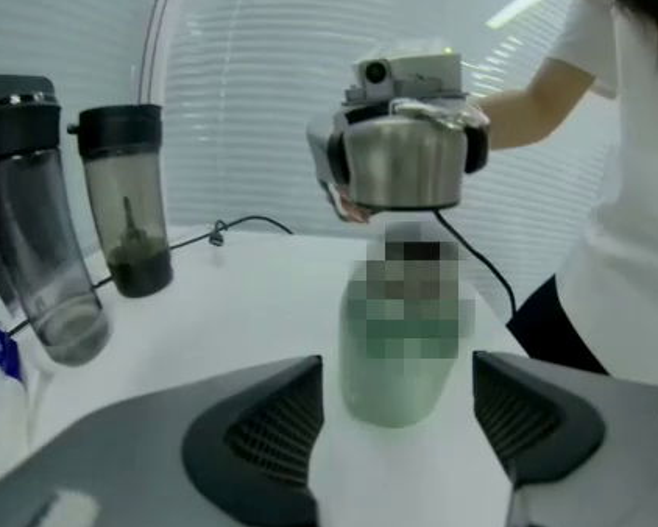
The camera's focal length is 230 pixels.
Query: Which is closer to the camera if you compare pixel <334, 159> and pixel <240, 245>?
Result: pixel <334, 159>
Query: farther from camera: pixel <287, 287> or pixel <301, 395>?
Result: pixel <287, 287>
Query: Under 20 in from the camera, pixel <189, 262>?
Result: yep
